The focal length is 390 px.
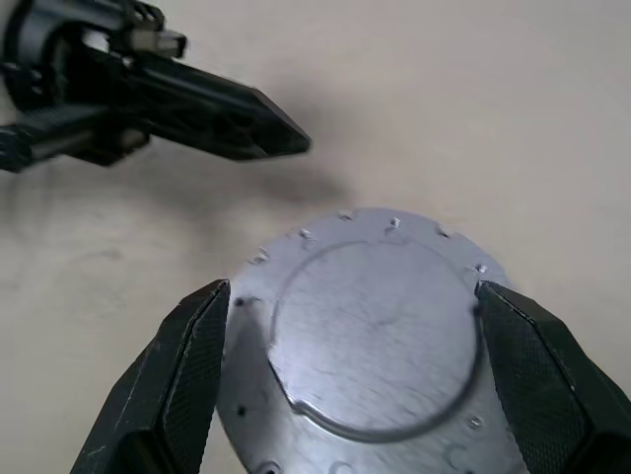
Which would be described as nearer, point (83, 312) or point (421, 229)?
point (421, 229)

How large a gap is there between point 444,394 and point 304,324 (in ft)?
0.12

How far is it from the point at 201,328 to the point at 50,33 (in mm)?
106

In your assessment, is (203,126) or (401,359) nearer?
(401,359)

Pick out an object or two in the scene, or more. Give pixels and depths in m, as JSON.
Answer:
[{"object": "lid", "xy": [380, 327], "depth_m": 0.098}]

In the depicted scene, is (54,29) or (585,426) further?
(54,29)

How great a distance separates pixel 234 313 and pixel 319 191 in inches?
3.76

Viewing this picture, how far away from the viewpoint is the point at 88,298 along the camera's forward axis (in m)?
0.16

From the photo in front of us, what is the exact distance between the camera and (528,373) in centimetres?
7.7

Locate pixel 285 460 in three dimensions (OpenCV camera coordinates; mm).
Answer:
(-6, 50, 86)

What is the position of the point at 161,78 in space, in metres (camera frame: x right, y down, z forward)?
(-0.050, -0.053, 0.131)

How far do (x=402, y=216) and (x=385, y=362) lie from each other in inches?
1.75

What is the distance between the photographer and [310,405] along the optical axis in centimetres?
9.0

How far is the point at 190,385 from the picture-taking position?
0.07 metres

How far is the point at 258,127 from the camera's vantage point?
0.14 meters

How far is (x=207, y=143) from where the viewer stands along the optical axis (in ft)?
0.48

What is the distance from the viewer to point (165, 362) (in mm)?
69

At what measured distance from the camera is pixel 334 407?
90 mm
